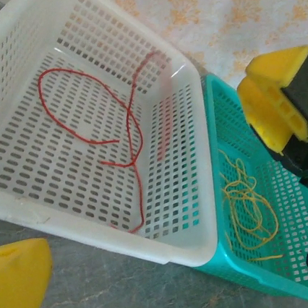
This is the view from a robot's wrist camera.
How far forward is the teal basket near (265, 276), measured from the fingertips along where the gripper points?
14.6 centimetres

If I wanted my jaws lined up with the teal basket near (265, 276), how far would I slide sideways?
Right by 9.4 centimetres

